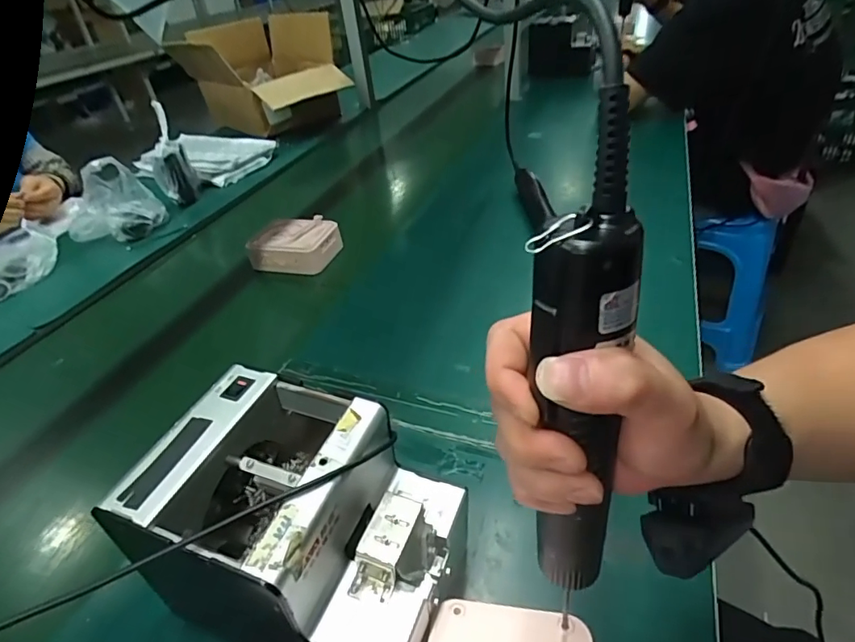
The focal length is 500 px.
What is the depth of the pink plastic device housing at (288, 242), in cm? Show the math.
Edge pixels: (247, 253), (342, 242)
Physical size ≈ 15.2 cm
Size in the image = √((342 − 247)² + (253 − 242)²) = 96 px
Distance from the camera = focal length × physical size ÷ size in the image = 500 × 15.2 ÷ 96 = 79.2 cm
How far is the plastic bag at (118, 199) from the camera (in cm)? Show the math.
Edge pixels: (73, 218), (168, 217)
Physical size ≈ 18.0 cm
Size in the image = √((168 − 73)² + (218 − 217)²) = 95 px
Distance from the camera = focal length × physical size ÷ size in the image = 500 × 18.0 ÷ 95 = 94.7 cm
